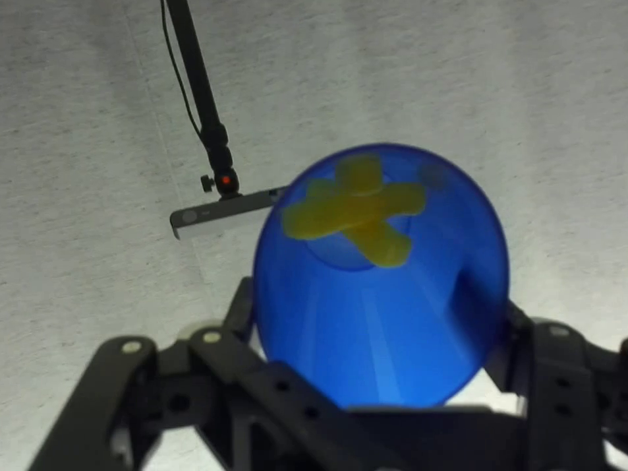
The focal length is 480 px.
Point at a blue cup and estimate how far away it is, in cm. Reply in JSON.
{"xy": [385, 331], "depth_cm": 16.0}
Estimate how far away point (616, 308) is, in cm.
116.2
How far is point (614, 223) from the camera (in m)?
1.124
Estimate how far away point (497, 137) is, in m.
1.077
